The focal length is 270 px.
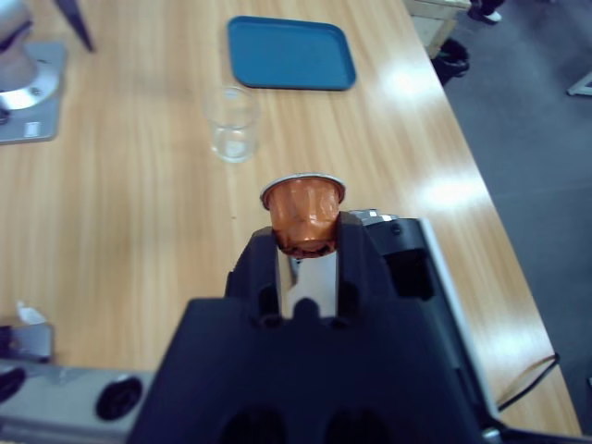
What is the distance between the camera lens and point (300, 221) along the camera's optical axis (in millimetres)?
106

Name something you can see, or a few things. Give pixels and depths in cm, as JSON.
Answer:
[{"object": "orange capsule", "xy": [304, 215], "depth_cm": 10.7}]

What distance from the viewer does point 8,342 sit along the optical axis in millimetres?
289

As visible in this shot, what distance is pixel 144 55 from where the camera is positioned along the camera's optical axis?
466mm

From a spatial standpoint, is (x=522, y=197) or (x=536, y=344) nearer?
(x=536, y=344)

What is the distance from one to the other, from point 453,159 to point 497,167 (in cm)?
142.7

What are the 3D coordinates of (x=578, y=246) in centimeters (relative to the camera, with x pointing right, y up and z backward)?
(161.0, -6.6, -156.6)

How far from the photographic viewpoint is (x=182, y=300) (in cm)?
35.5

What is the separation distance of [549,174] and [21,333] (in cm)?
241.0

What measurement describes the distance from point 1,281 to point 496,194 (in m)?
1.95

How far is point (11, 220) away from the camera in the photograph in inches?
13.49

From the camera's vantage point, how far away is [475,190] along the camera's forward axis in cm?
51.9

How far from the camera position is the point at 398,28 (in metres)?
0.63

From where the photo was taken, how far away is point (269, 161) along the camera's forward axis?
449 mm

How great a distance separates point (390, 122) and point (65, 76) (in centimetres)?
55.9

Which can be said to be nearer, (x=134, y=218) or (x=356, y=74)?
(x=134, y=218)

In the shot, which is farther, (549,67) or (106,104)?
(549,67)

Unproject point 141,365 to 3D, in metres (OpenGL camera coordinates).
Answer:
(-0.192, -0.154, -0.323)
